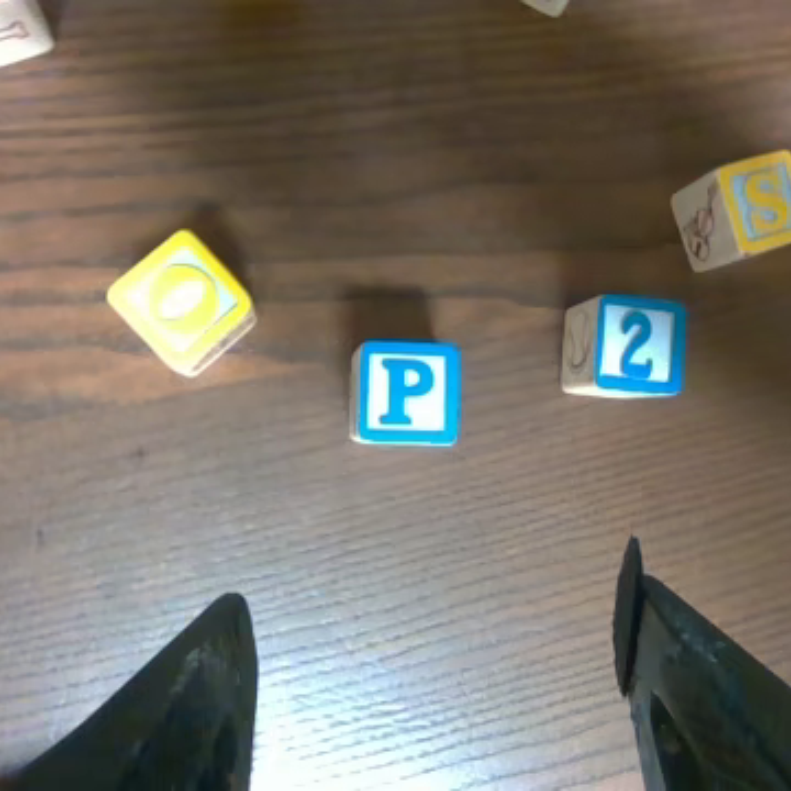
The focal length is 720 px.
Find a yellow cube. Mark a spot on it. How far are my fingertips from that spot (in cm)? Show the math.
Where the fingertips would meet: pixel (422, 653), depth ≈ 9.5 cm
Yellow cube: pixel (181, 297), depth ≈ 19.9 cm
Ahead = object depth - fingertip depth = 19.9 - 9.5 = 10.4 cm
Right of the fingertips ≈ -6.8 cm
Down from the fingertips ≈ -6.1 cm
Straight-line distance = sqrt(ahead^2 + right^2 + down^2) = sqrt(10.4^2 + (-6.8)^2 + (-6.1)^2) = 13.8 cm
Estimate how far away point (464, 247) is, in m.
0.25
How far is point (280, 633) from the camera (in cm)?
22.9
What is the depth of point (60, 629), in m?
0.22
